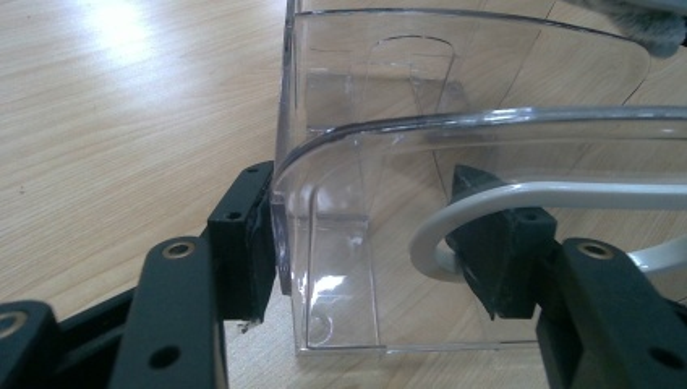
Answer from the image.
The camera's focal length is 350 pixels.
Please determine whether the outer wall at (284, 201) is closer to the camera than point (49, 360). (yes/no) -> no
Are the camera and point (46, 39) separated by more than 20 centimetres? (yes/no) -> yes
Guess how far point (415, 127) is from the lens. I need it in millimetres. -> The camera is 80 millimetres from point (415, 127).
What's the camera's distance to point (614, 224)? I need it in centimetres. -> The camera is 23 centimetres from point (614, 224).
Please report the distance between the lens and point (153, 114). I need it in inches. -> About 10 inches.
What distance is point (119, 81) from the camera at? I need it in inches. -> Point (119, 81) sits about 11 inches away.
